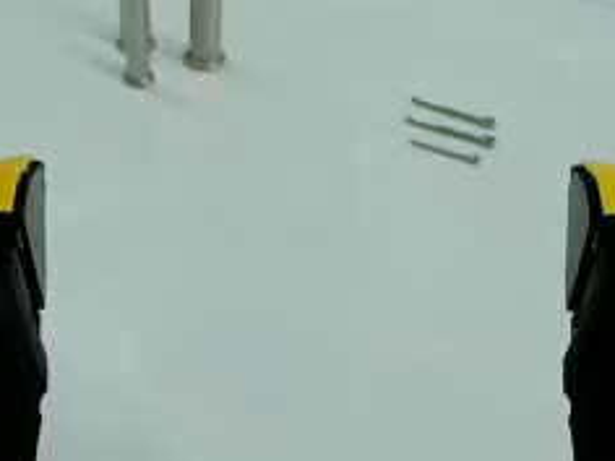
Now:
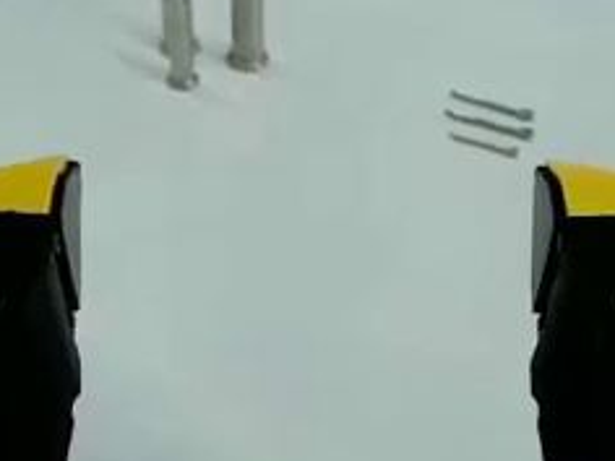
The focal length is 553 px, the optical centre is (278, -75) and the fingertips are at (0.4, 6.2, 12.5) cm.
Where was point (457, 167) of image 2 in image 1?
[420, 172]
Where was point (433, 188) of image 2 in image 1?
[394, 193]
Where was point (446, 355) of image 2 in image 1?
[414, 358]
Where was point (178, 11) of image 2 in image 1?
[135, 8]
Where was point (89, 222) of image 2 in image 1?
[51, 222]
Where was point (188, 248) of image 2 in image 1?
[147, 248]
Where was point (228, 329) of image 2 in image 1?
[189, 330]
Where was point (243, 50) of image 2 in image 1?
[200, 50]
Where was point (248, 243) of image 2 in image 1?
[206, 244]
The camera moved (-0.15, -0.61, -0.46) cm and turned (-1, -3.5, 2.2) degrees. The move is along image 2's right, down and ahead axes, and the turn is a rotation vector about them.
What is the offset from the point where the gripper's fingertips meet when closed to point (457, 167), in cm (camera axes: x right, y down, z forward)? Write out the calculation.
Match in image 1: (420, 172)
Lens distortion: too large to triangulate
Depth by eye ≈ 25.0 cm
Right of the camera ≈ 9.0 cm
Down from the camera ≈ 12.2 cm
From the fingertips = (right, down, depth) - fingertips = (9.0, 12.2, 25.0) - (0.4, 6.2, 12.5) = (8.6, 6.0, 12.5) cm
Between the fingers? no
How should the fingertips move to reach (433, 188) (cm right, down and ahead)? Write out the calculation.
Match in image 1: (394, 193)
Lens distortion: too large to triangulate
Depth by eye ≈ 23.6 cm
Right of the camera ≈ 7.4 cm
Down from the camera ≈ 12.6 cm
From the fingertips = (right, down, depth) - fingertips = (7.4, 12.6, 23.6) - (0.4, 6.2, 12.5) = (7.0, 6.4, 11.1) cm
Between the fingers? no
